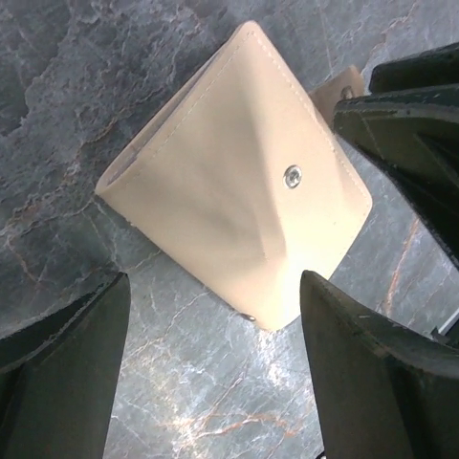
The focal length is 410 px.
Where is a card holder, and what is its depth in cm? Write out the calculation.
Location: (230, 181)
Endpoints: (181, 264), (319, 115)
Size in the image = √((319 - 181)² + (264 - 115)²) = 203 px
Actual size ≈ 7.5 cm
Distance from the camera = focal length · actual size / size in the image = 410 · 7.5 / 203 = 15.1 cm
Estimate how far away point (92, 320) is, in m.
0.104
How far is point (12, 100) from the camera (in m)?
0.118
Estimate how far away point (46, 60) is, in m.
0.121
